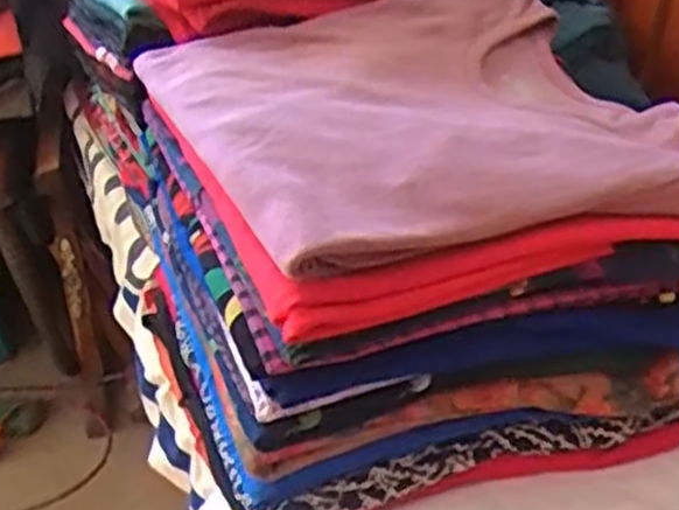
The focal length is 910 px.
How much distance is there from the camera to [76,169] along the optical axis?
98.7 centimetres

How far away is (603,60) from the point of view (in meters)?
0.827

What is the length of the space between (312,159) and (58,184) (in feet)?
1.894

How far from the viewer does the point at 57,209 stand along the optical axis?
1.031 m

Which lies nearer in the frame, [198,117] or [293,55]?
[198,117]

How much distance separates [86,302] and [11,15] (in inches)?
14.18

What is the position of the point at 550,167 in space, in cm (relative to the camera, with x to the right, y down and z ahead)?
(11.5, -4.8, 49.2)

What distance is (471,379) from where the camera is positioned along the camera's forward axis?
0.508 metres

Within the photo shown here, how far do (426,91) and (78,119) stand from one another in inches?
20.76

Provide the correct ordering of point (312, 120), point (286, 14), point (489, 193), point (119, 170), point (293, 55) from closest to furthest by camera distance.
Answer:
point (489, 193), point (312, 120), point (293, 55), point (286, 14), point (119, 170)

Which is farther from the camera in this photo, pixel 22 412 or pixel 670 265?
pixel 22 412

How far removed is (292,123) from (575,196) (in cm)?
16.7

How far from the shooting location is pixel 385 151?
500 millimetres

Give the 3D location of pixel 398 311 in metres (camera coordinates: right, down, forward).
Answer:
(0.030, 0.028, 0.461)

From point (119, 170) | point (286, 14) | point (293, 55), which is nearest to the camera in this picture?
point (293, 55)

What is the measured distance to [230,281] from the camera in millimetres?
505

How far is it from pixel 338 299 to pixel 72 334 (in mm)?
820

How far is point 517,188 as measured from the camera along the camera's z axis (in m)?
0.478

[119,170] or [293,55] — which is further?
[119,170]

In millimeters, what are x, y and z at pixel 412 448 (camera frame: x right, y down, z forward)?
(42, 111, 526)

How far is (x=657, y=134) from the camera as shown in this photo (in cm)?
56.8

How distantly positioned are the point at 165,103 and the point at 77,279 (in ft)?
1.904

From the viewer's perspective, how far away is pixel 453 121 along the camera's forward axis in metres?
0.530
